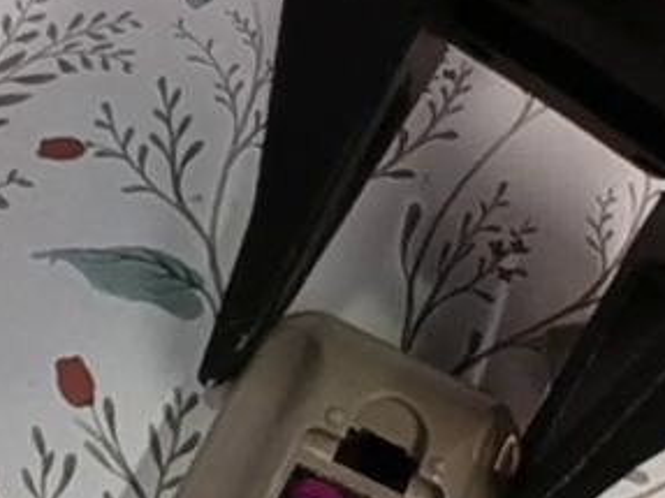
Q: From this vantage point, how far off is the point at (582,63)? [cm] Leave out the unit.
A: 13.3
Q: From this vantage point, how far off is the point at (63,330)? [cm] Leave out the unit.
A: 13.3
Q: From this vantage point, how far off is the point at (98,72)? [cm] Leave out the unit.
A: 16.3
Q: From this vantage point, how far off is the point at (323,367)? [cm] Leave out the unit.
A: 12.3
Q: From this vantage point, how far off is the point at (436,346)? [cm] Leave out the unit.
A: 15.1
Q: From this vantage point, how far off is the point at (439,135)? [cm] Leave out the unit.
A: 17.8
